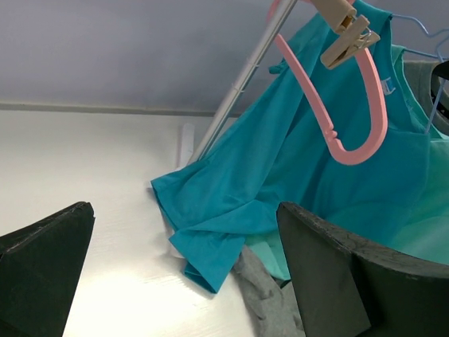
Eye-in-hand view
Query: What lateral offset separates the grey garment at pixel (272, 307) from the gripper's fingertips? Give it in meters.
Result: Right by 0.132 m
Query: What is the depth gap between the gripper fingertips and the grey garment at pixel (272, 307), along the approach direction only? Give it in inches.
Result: 2.7 in
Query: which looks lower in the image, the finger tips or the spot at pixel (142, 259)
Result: The spot at pixel (142, 259)
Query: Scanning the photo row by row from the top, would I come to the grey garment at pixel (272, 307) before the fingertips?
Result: No
